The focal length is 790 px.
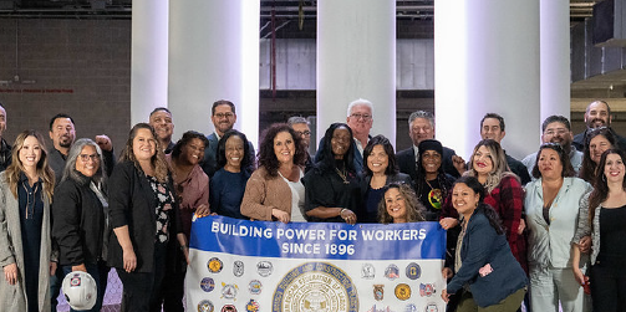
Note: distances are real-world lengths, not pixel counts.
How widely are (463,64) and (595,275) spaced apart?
313 centimetres

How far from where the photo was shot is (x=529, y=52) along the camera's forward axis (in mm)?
7629

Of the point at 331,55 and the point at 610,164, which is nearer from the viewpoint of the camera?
the point at 610,164

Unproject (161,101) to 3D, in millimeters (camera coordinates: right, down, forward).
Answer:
(-2098, -756, 10916)

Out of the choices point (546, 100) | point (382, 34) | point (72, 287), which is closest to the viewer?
point (72, 287)

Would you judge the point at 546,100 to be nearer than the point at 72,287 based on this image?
No

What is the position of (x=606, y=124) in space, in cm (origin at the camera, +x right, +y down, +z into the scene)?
(240, -25, 644)

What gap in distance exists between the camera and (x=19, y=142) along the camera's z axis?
537cm

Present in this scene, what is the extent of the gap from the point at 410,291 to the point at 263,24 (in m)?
17.2

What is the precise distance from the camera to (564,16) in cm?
1181

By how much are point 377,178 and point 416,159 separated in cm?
85

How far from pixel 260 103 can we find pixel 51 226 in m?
16.2

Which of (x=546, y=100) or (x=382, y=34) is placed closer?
(x=382, y=34)

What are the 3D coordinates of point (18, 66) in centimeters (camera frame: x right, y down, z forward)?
(-777, -236, 2081)

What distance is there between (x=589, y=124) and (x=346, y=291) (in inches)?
102

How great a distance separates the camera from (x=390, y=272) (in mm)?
5420

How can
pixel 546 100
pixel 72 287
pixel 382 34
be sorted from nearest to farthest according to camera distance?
pixel 72 287 → pixel 382 34 → pixel 546 100

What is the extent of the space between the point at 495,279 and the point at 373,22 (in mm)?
3199

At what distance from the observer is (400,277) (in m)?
5.41

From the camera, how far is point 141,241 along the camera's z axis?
513 centimetres

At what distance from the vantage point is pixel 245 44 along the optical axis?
8.50 meters

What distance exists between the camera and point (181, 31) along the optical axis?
812cm

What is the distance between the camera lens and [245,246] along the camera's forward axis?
552cm
